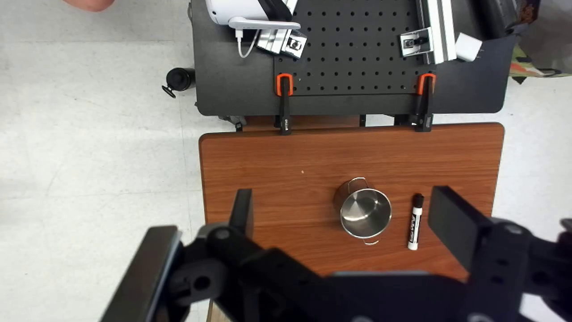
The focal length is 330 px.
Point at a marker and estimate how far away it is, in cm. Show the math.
Position in the image: (418, 198)
Edge pixels: (412, 249), (419, 193)
Span in pixels = √((419 - 412)² + (249 - 193)²) = 56 px
Actual span ≈ 12.5 cm
Depth = focal length × actual span / span in pixels = 330 × 12.5 / 56 = 73.7 cm
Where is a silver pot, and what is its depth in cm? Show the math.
Position in the image: (362, 204)
Edge pixels: (337, 189), (384, 228)
Span in pixels = √((384 - 337)² + (228 - 189)²) = 61 px
Actual span ≈ 11.6 cm
Depth = focal length × actual span / span in pixels = 330 × 11.6 / 61 = 62.8 cm
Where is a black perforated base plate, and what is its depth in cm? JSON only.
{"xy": [350, 64], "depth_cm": 60.8}
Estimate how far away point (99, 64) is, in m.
1.258
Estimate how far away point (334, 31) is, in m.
0.591
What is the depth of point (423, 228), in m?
0.715
